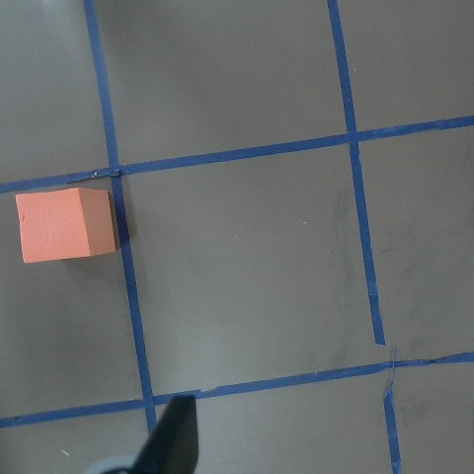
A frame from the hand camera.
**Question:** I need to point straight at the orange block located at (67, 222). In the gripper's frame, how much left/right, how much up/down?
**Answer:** left 219mm; up 46mm

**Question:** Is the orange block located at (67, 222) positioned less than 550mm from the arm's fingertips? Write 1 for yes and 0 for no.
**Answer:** 1

